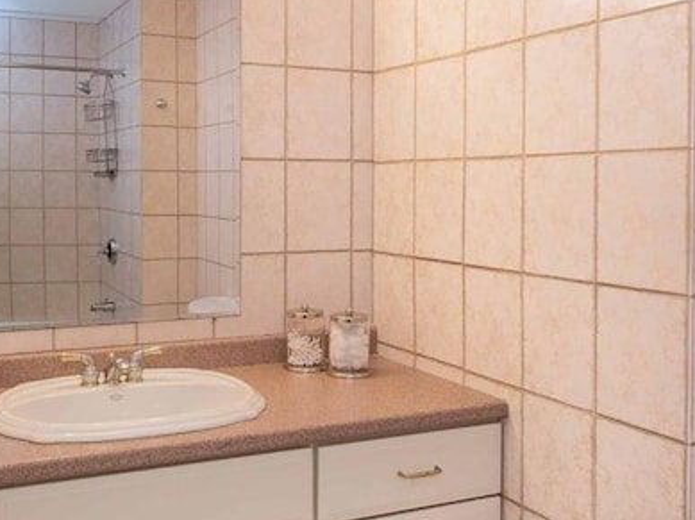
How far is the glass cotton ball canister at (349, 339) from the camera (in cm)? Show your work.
Edges: (349, 310), (349, 377)
Physical span ≈ 15.0 cm
Span in the image = 377 - 310 = 67 px
Focal length ≈ 840 px
Distance = focal length · physical span / span in the image = 840 · 15.0 / 67 = 188.1 cm
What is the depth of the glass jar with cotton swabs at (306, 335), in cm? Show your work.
Edges: (305, 306), (305, 372)
Physical span ≈ 15.4 cm
Span in the image = 372 - 306 = 66 px
Distance = focal length · physical span / span in the image = 840 · 15.4 / 66 = 196.0 cm
